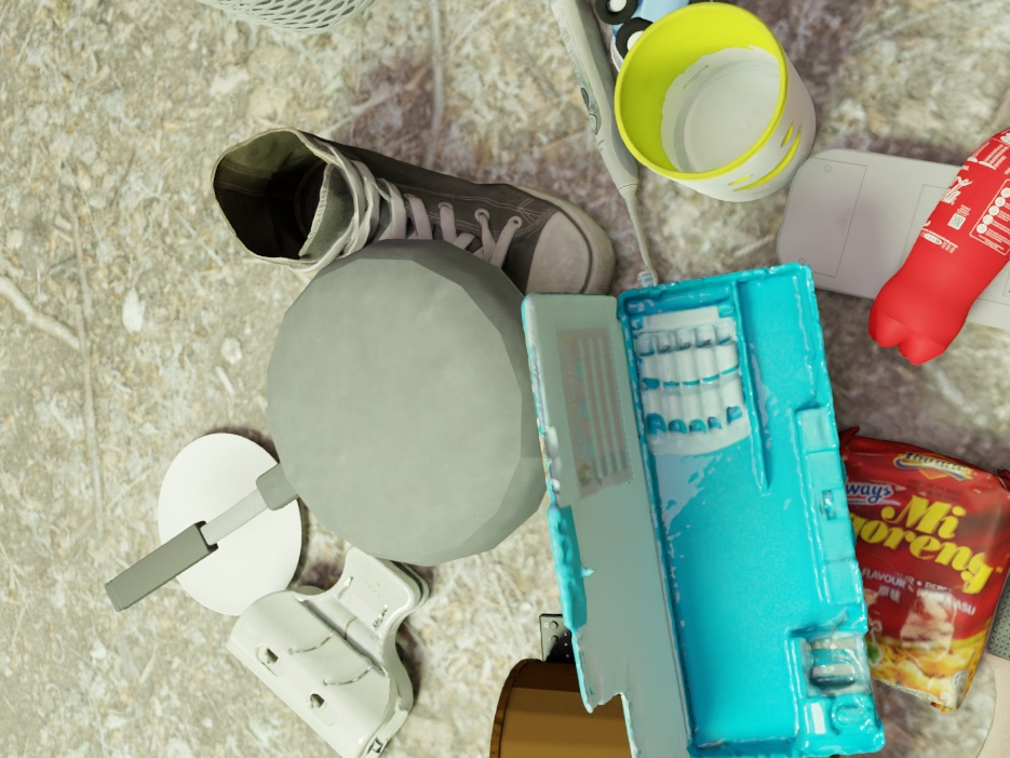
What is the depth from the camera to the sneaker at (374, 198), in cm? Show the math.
Opposite edges: (211, 175), (614, 277)
Real size across the view ≈ 24.8 cm
Apparent size = sqrt((614 - 211)^2 + (277 - 175)^2) = 416 px
Focal length ≈ 990 px
Distance = focal length * real size / apparent size = 990 * 24.8 / 416 = 59.0 cm
